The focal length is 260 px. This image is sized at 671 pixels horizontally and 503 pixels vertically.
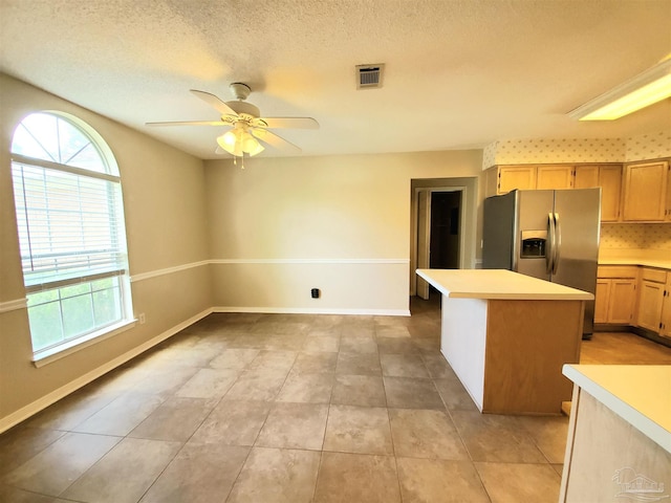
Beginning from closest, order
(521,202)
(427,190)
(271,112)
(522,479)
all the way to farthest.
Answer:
1. (522,479)
2. (271,112)
3. (521,202)
4. (427,190)

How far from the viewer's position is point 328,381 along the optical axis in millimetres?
2303

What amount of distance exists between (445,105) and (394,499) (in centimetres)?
287

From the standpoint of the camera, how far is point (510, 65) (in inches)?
68.9

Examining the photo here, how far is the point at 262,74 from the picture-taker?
6.07 ft

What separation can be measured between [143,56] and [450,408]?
3.24 meters

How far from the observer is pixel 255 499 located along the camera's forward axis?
1.31 m

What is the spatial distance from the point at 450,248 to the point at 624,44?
4176mm

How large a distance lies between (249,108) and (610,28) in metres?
2.22

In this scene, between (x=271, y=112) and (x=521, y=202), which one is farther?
(x=521, y=202)

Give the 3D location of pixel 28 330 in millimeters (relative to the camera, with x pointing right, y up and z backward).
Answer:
(-2316, -598, -1934)

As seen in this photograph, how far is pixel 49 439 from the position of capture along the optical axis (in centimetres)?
169

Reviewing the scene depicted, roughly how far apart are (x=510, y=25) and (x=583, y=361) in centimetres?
309

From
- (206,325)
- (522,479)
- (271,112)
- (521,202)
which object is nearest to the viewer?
(522,479)

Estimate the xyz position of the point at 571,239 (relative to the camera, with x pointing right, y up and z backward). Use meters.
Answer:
(2.71, 0.14, -2.94)

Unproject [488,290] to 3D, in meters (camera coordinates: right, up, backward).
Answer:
(1.07, -0.28, -1.79)

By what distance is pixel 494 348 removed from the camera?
1847 mm

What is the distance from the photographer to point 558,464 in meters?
1.48

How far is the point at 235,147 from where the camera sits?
2043 millimetres

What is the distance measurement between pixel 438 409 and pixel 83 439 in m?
2.47

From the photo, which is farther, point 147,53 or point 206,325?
point 206,325

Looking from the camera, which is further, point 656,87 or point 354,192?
point 354,192

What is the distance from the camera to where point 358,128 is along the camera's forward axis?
9.40 ft
